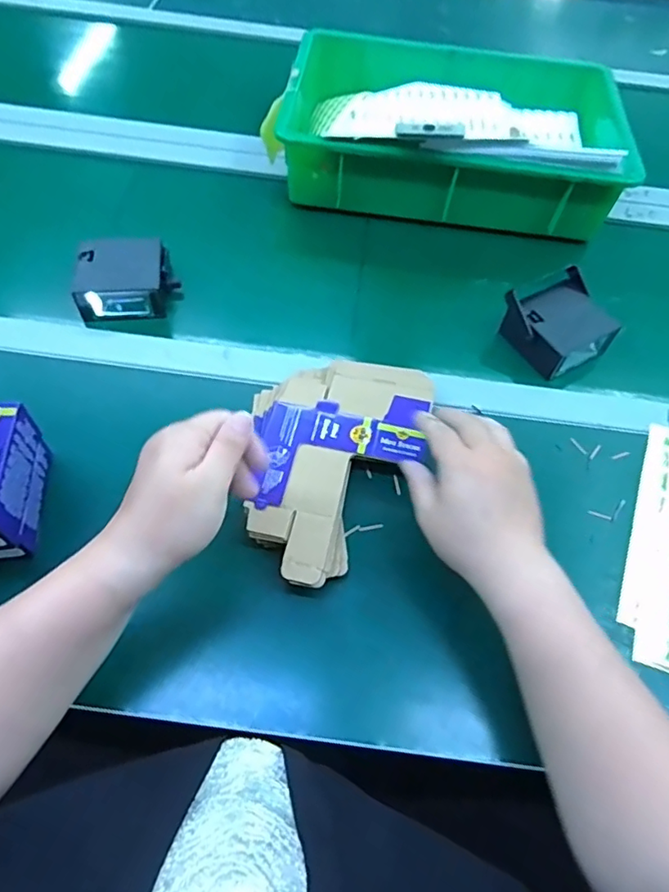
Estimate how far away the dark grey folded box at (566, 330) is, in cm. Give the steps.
Opposite edges: (510, 290), (570, 371)
Real size ≈ 10.7 cm
Size in pixels = √((570 - 510)² + (371 - 290)²) = 101 px
Focal length ≈ 560 px
Depth = focal length · real size / size in pixels = 560 · 10.7 / 101 = 59.3 cm
